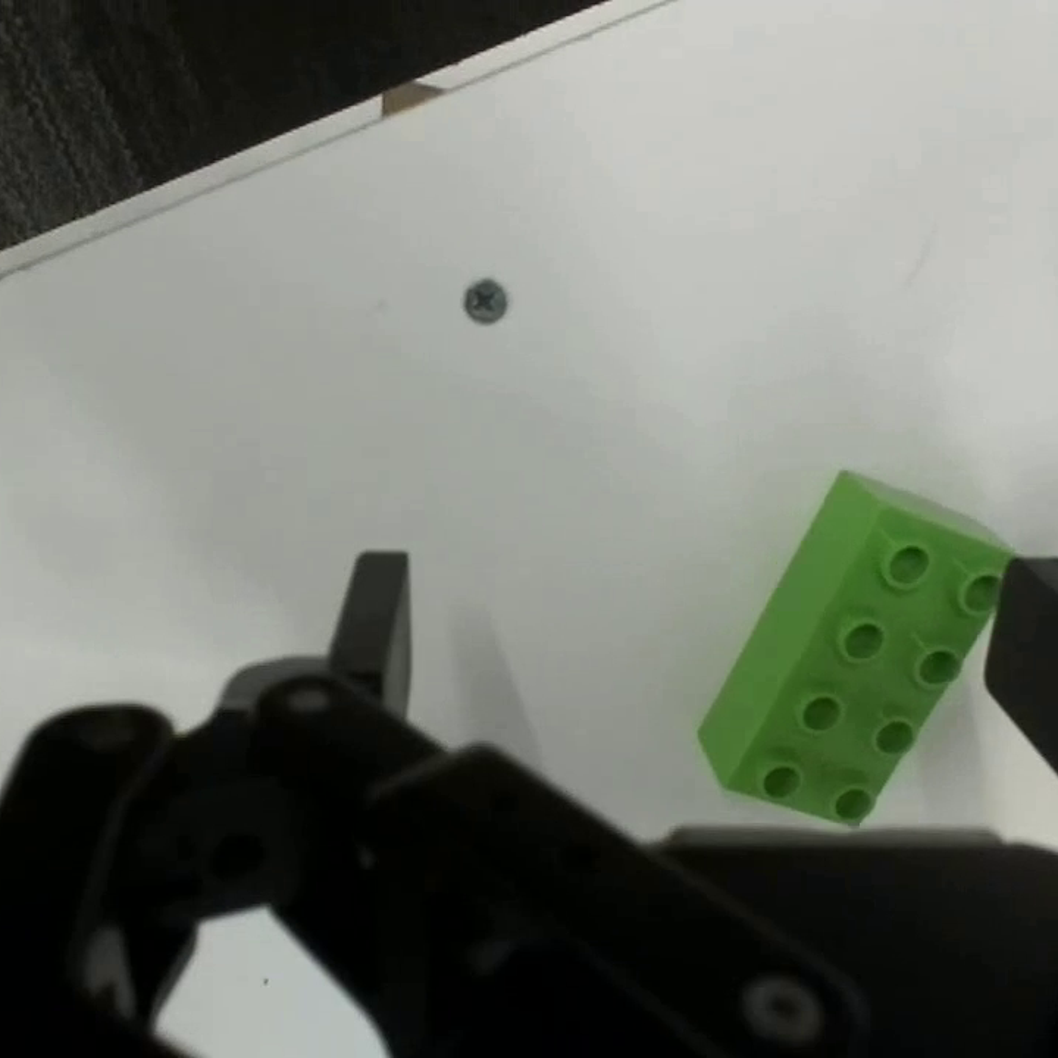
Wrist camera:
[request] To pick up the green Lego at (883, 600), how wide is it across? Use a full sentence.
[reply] The green Lego at (883, 600) is roughly 3.7 centimeters across.
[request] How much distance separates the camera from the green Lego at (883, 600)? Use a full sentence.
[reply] Seen from the camera, the green Lego at (883, 600) lies at a depth of 19.8 centimeters.
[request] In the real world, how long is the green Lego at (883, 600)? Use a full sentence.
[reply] The longest visible dimension of the green Lego at (883, 600) is 6.5 centimeters.
